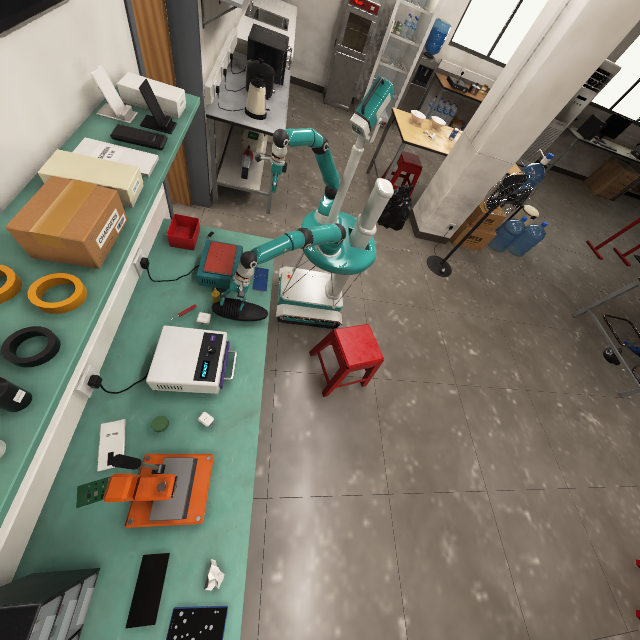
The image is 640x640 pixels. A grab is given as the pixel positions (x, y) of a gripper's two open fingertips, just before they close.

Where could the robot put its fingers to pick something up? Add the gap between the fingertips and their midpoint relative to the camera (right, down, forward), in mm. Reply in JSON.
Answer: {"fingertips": [[31, 307], [86, 284]], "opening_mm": 90, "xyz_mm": [-491, -46, 520]}

